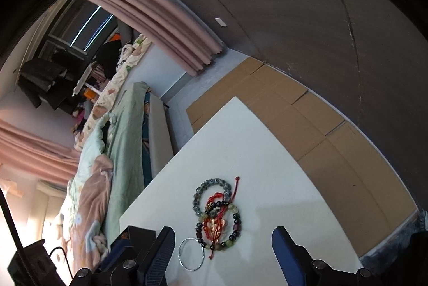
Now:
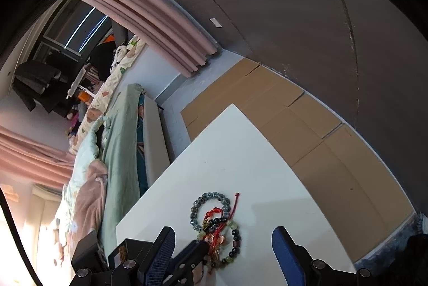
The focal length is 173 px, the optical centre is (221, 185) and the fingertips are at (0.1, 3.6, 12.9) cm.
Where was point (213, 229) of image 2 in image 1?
[214, 213]
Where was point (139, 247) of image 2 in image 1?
[141, 234]
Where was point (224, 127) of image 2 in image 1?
[227, 118]
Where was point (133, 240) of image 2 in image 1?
[136, 228]
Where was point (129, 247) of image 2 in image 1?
[132, 234]
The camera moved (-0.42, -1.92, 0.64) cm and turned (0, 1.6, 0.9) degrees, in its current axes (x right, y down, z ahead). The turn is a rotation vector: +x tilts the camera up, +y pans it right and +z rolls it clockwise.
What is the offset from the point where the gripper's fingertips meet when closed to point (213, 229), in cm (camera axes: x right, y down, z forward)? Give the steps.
Same point in image 1: (214, 213)
Lens distortion: small
With the camera's turn undone = (214, 213) rotated by (0, -1.6, -0.9) degrees = (210, 213)
Disparity in y = 213 - 229 = -16 px
Pixels from centre = 213 - 185 = 28 px
Depth = (focal length · move down - pixels from centre · move ahead) / disparity = (173 · (-1.92) - 28 · 0.64) / (-16) = (-332.16 - 17.92) / (-16) = -350.08 / (-16) = 21.9 cm
Right of the camera ≈ -1.1 cm
Down from the camera ≈ 5.7 cm
From the fingertips = (right, down, depth) - fingertips = (-1.1, 5.7, 21.9) - (0.1, 3.6, 12.9) = (-1.2, 2.1, 9.0) cm
If I closed now, would that point be between the fingertips? no
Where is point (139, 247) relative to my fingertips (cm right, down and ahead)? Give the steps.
Same point in image 1: (141, 234)
Lens distortion: too large to triangulate
Depth by eye ≈ 26.7 cm
Right of the camera ≈ -14.5 cm
Down from the camera ≈ 10.9 cm
From the fingertips = (right, down, depth) - fingertips = (-14.5, 10.9, 26.7) - (0.1, 3.6, 12.9) = (-14.6, 7.3, 13.8) cm
If I closed now, would that point be between the fingertips? no
